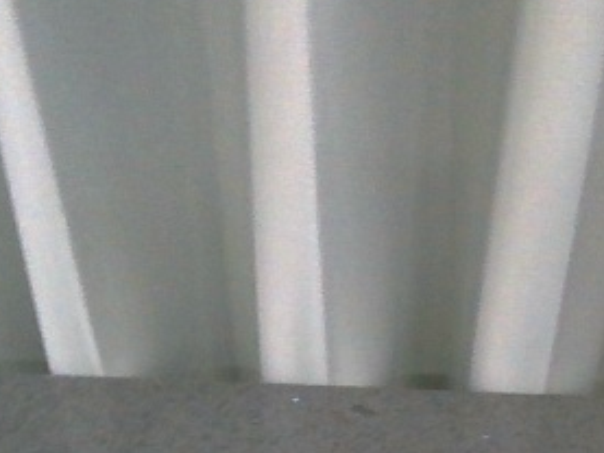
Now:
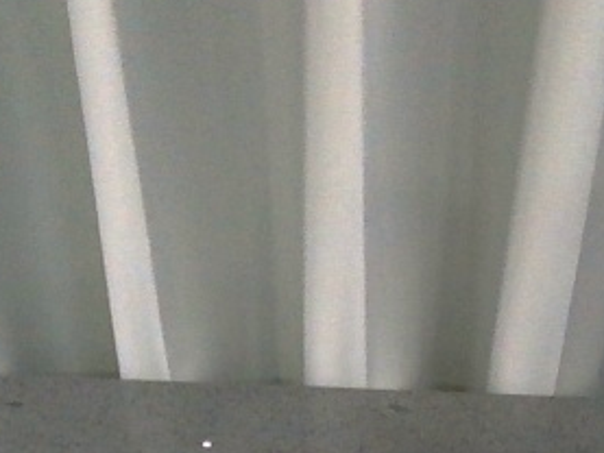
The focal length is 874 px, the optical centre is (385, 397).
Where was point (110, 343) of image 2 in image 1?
[36, 332]
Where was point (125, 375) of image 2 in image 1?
[53, 369]
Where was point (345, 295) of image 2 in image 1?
[299, 281]
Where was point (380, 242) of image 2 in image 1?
[338, 221]
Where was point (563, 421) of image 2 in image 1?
[553, 427]
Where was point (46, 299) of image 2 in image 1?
out of view
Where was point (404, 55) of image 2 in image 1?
out of view
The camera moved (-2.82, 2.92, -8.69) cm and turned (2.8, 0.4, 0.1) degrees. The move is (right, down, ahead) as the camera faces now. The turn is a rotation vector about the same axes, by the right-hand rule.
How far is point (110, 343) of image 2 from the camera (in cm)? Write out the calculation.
In image 1: (36, 332)
Lens distortion: small
With the camera's turn undone = (36, 332) rotated by (-2.8, -0.4, -0.1) degrees = (30, 375)
Disparity in x = 30 − 110 = -80 px
Pixels from centre = 30 − 385 = -355 px
Depth = (focal length × move right − pixels from centre × move ahead) / disparity = (874 × (-2.82) − (-355) × (-8.69)) / (-80) = (-2464.68 − 3084.95) / (-80) = -5549.63 / (-80) = 69.4 cm
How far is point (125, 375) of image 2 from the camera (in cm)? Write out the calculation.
In image 1: (53, 369)
Lens distortion: small
With the camera's turn undone = (53, 369) rotated by (-2.8, -0.4, -0.1) degrees = (46, 412)
Disparity in x = 46 − 125 = -79 px
Pixels from centre = 46 − 385 = -339 px
Depth = (focal length × move right − pixels from centre × move ahead) / disparity = (874 × (-2.82) − (-339) × (-8.69)) / (-79) = (-2464.68 − 2945.91) / (-79) = -5410.59 / (-79) = 68.5 cm
